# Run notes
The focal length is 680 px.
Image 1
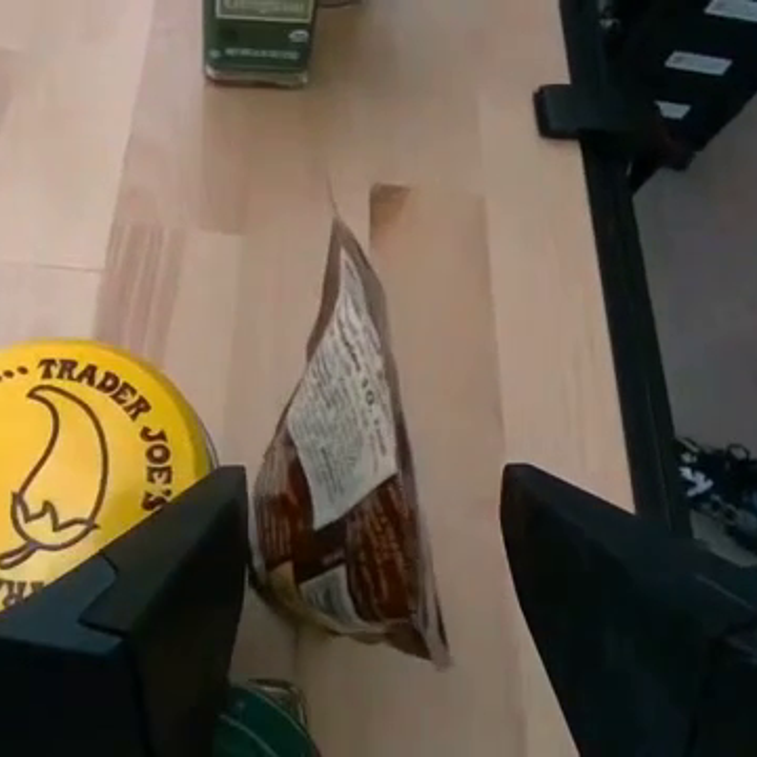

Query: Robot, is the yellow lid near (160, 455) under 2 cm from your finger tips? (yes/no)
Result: No.
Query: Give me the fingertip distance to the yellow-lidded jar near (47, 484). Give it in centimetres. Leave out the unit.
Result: 4.9
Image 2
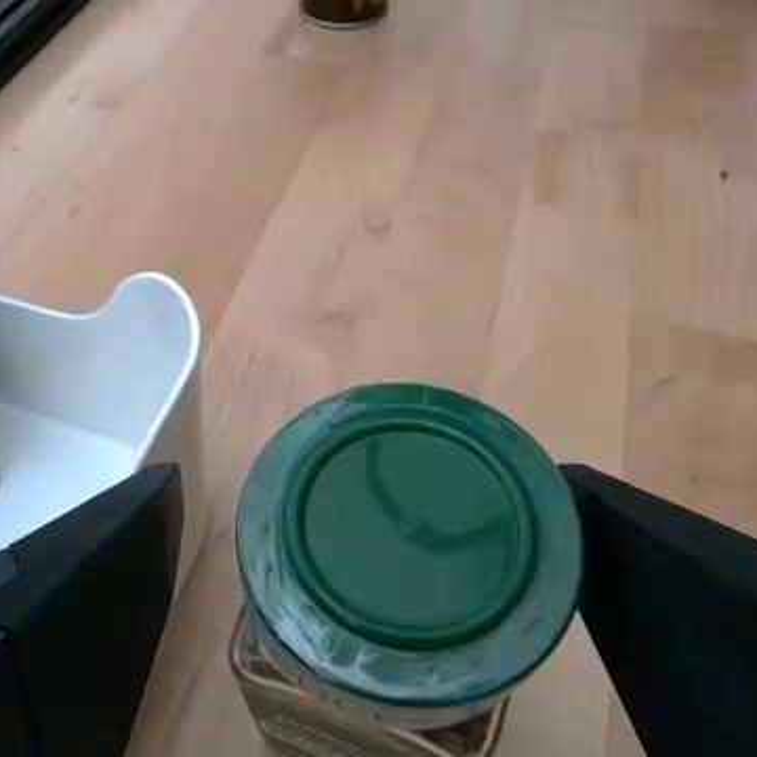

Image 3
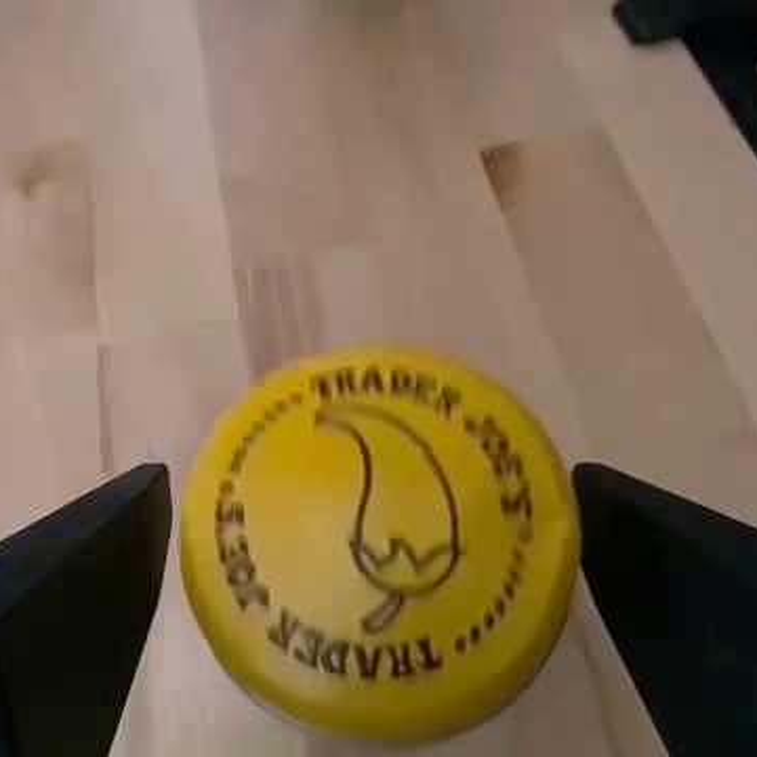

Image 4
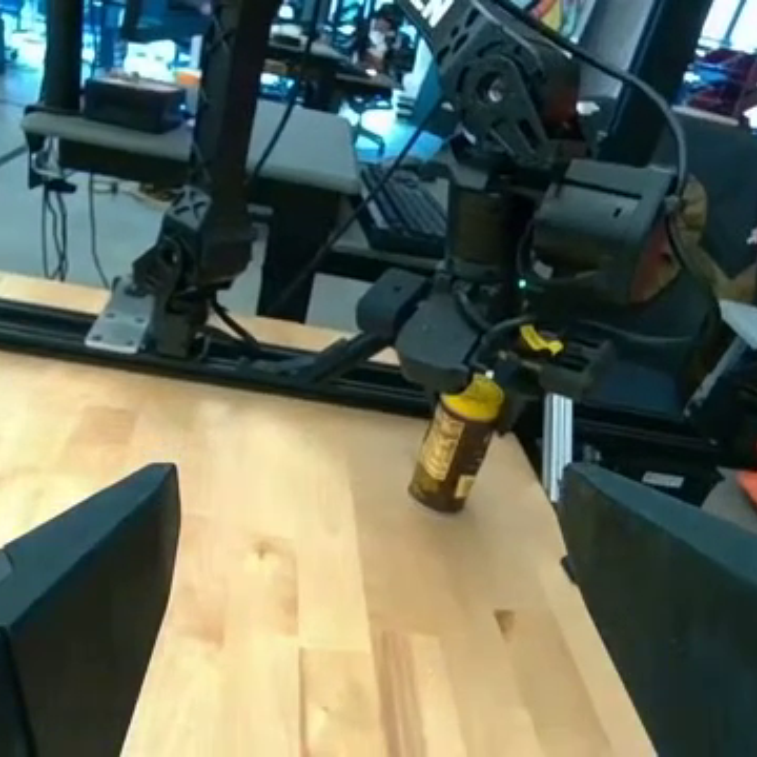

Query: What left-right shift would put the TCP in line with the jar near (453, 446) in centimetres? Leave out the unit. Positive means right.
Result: 10.6
